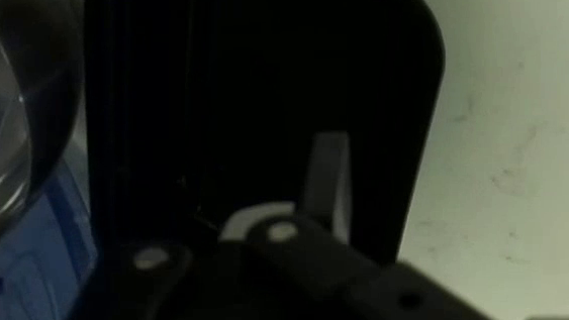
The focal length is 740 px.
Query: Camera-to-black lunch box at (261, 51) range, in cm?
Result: I'd estimate 35.1 cm.
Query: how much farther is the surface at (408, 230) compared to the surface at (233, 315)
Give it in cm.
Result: Estimated 25.6 cm.
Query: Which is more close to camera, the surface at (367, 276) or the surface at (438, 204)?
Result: The surface at (367, 276) is closer to the camera.
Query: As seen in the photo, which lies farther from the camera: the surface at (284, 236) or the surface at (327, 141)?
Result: It would be the surface at (327, 141).
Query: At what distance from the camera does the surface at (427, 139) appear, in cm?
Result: Somewhere near 33.4 cm.
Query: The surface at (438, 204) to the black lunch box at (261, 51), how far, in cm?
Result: Straight line: 11.2 cm.
